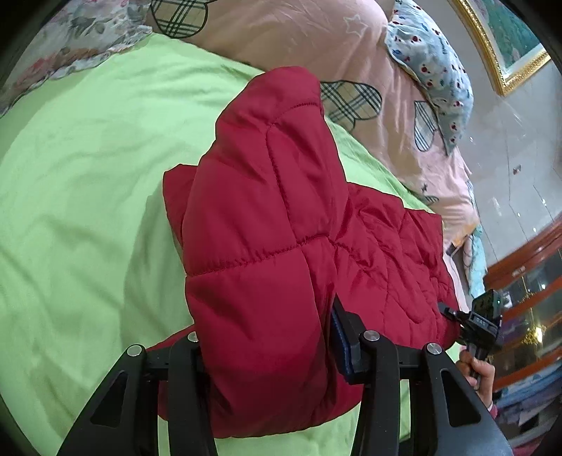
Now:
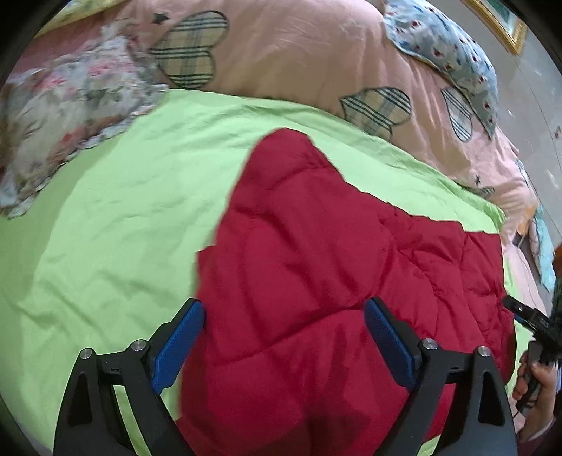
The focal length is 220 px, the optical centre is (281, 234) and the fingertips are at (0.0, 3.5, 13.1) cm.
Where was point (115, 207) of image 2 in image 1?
[68, 145]
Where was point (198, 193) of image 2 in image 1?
[158, 142]
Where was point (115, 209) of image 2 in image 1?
[67, 147]
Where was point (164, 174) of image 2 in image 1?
[125, 117]
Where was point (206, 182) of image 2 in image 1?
[167, 133]
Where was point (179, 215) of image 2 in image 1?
[134, 161]
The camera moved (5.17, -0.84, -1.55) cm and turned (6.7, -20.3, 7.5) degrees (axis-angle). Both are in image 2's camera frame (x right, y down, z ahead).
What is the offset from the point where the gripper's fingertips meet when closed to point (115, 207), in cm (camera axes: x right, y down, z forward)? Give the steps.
Match in image 1: (68, 145)
Lens distortion: too large to triangulate
Depth by eye: about 23.7 cm
Right of the camera: about -22.7 cm
Down from the camera: about -3.6 cm
Offset = (right, down, depth) - fingertips = (-22.7, -3.6, 23.7) - (0.0, 3.5, 13.1) = (-22.7, -7.1, 10.6) cm
Is that point where the fingertips would close? no
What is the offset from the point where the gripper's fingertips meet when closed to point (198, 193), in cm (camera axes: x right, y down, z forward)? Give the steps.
Match in image 1: (158, 142)
Lens distortion: too large to triangulate
Depth by eye: about 28.3 cm
Right of the camera: about -11.3 cm
Down from the camera: about -5.6 cm
Offset = (right, down, depth) - fingertips = (-11.3, -5.6, 28.3) - (0.0, 3.5, 13.1) = (-11.3, -9.1, 15.2) cm
Is that point where the fingertips would close? no
